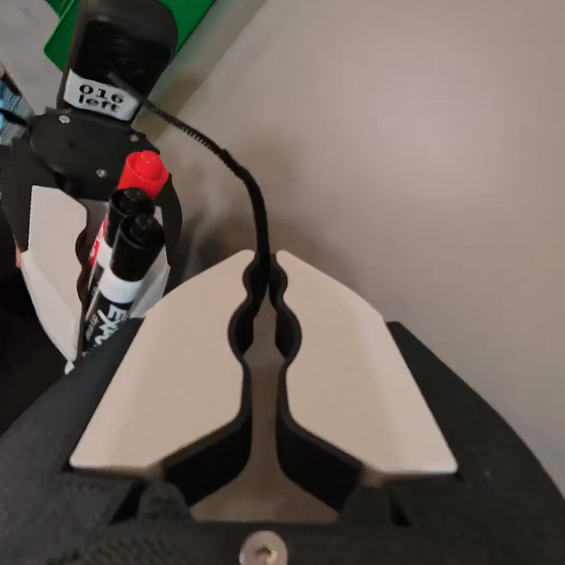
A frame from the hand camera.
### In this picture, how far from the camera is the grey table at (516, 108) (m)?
0.181 meters.

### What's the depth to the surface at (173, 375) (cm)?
8.1 centimeters.

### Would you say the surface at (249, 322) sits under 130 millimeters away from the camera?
Yes.

